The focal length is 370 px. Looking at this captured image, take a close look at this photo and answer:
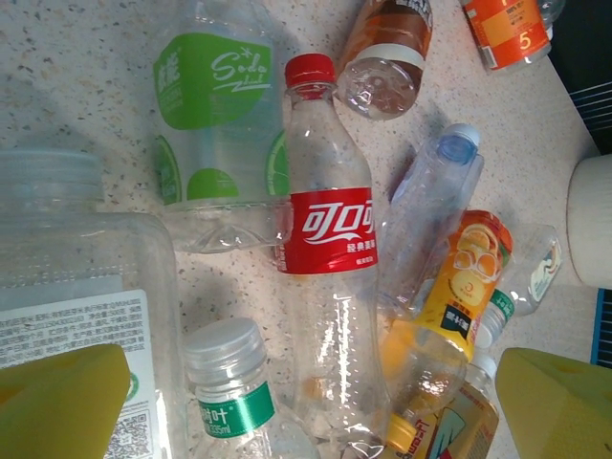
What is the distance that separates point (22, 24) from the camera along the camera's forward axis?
0.17 metres

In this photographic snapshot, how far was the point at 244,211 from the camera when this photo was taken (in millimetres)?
170

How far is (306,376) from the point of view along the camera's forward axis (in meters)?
0.23

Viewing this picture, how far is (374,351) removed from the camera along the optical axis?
0.23m

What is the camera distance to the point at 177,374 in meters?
0.16

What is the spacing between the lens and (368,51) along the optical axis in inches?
9.31

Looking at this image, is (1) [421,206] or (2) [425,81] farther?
(2) [425,81]

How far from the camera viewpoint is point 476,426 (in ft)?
0.92

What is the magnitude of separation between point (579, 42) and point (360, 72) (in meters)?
0.49

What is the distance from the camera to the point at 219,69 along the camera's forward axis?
6.41 inches

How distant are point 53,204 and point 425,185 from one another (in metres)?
0.27

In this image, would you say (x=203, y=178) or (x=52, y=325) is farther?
(x=203, y=178)

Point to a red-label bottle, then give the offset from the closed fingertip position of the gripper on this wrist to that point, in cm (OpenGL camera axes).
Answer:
[331,229], offset (1.3, 3.4, -11.1)

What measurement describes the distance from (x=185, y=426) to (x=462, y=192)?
0.26 meters

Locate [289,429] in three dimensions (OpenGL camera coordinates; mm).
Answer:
(-9, -105, -194)

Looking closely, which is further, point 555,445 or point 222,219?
point 222,219

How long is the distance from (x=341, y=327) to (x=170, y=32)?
0.577 feet

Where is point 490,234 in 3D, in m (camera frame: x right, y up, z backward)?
(0.154, -0.005, -0.310)
